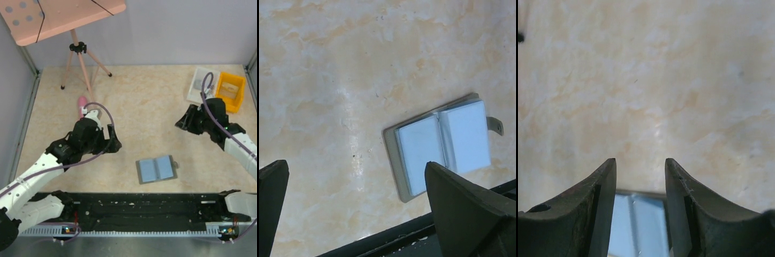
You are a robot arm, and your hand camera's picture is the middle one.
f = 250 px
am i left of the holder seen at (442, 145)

Yes.

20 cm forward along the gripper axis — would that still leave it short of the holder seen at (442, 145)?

No.

